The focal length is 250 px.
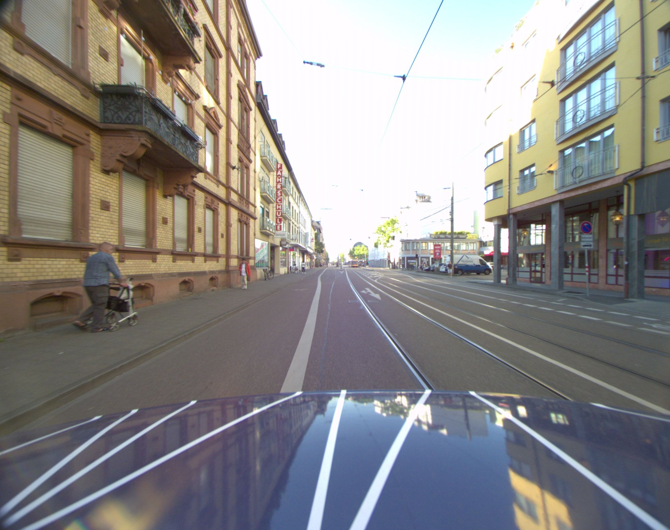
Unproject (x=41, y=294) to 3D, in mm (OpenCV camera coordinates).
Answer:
(-5653, 578, 5034)

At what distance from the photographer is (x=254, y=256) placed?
58.8 ft

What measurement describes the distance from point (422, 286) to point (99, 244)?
17.0 metres

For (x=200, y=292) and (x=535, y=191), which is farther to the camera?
(x=535, y=191)

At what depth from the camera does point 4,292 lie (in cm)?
453

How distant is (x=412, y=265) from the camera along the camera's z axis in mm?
51955

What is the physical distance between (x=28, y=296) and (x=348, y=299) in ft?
29.7

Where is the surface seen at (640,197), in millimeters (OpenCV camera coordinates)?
(12304, -2689, 9605)

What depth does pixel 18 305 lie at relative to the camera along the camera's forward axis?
465 centimetres

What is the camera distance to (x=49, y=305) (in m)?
5.37

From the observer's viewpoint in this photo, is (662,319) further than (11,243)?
Yes

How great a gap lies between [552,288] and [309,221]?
49.4 m

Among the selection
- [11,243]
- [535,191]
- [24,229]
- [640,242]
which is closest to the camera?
[11,243]

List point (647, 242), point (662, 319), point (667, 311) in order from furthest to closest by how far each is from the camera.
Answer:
point (647, 242)
point (667, 311)
point (662, 319)

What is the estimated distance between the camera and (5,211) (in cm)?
452

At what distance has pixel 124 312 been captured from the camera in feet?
17.8

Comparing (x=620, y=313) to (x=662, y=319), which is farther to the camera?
(x=620, y=313)

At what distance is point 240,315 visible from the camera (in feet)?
27.7

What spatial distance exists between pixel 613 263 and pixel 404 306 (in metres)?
13.5

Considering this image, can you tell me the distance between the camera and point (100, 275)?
507 centimetres

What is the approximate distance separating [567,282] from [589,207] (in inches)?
186

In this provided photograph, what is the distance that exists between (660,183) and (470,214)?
53182 millimetres

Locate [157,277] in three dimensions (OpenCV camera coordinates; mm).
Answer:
(-5752, 401, 8338)
